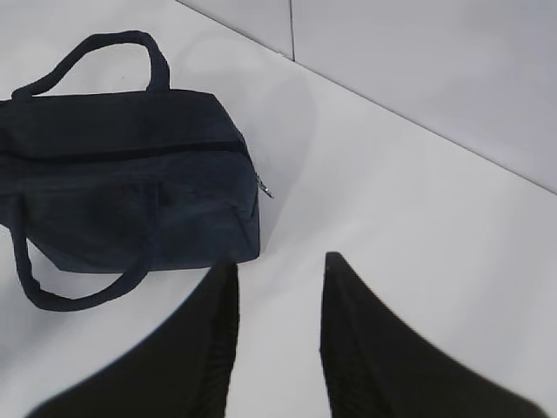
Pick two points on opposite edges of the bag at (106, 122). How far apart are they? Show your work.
Physical span ≈ 23.3 cm
Opposite edges: (82, 41), (150, 270)
Span in pixels = sqrt((150 - 82)^2 + (270 - 41)^2) = 239 px
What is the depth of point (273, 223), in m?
0.51
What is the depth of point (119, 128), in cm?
35.1
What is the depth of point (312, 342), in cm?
45.4
